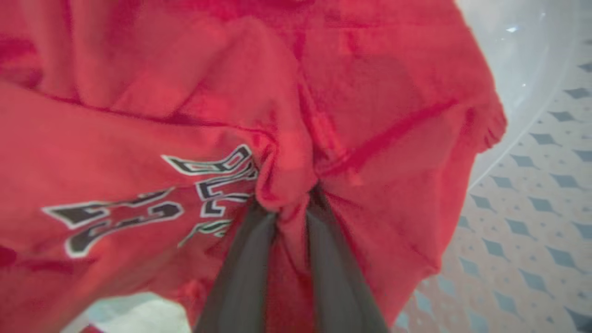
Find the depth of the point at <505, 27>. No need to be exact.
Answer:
10cm
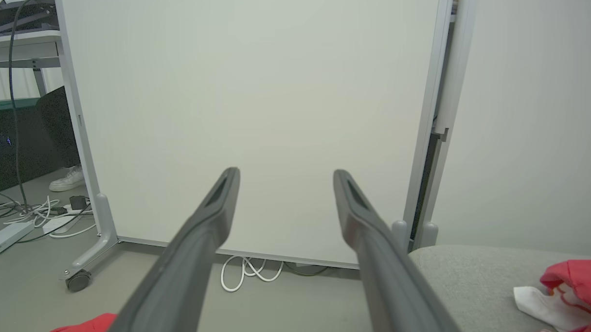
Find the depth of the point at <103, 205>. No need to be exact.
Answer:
80cm
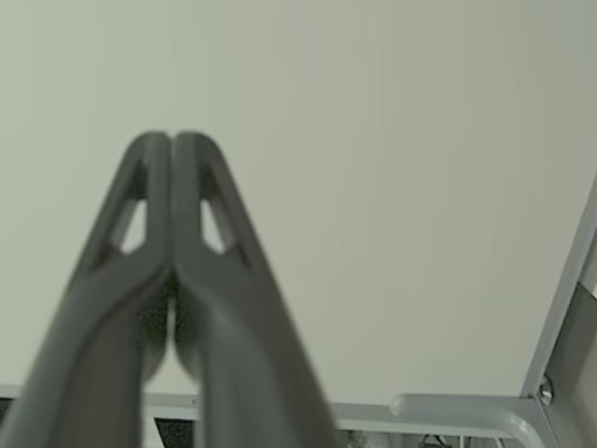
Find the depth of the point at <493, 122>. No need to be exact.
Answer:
84cm
